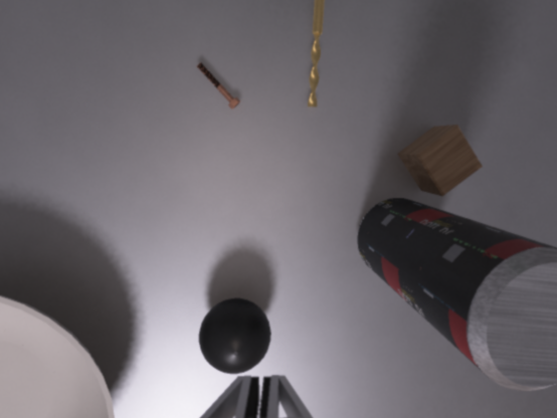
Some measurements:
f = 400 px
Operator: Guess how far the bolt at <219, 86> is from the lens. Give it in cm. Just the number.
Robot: 23.4
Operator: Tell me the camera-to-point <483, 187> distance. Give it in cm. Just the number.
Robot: 26.8
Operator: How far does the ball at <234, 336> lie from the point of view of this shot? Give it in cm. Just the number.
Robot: 22.2
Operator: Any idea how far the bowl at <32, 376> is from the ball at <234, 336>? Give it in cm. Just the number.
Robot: 13.2
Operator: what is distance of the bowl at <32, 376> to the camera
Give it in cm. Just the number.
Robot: 25.1
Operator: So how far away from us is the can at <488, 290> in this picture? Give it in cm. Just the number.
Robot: 13.3
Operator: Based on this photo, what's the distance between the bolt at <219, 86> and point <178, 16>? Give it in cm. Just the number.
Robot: 4.6
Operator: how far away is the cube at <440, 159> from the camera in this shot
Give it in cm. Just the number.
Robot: 22.9
